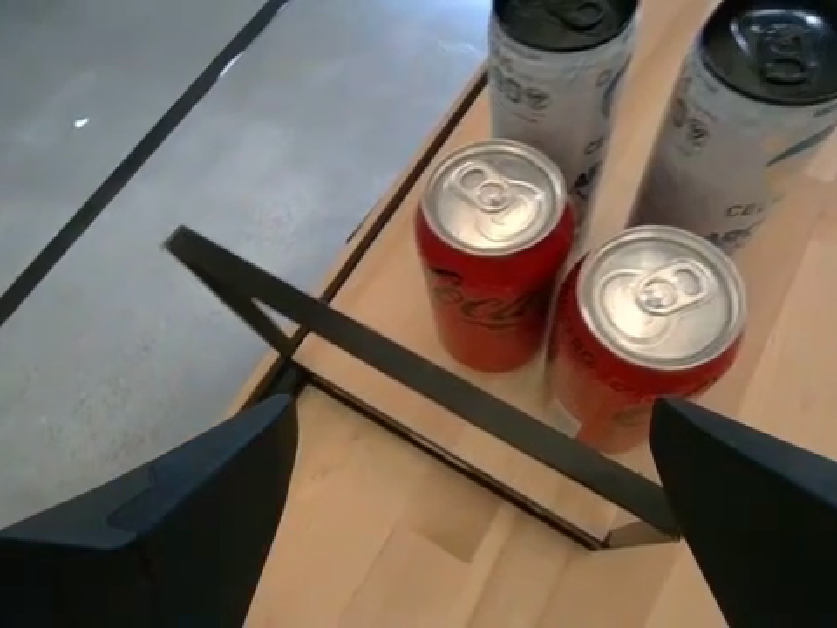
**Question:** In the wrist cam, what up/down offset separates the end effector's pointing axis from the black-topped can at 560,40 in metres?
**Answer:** up: 0.081 metres

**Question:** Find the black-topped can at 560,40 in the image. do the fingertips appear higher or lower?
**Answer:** lower

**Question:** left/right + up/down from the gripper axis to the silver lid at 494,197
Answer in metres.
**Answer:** right: 0.018 metres, up: 0.025 metres

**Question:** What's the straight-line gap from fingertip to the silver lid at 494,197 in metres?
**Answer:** 0.128 metres

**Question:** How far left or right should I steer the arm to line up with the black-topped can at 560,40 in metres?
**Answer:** right: 0.040 metres

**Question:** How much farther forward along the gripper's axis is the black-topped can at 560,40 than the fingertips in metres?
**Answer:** 0.130 metres

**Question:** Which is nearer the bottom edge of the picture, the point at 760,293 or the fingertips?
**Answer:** the fingertips

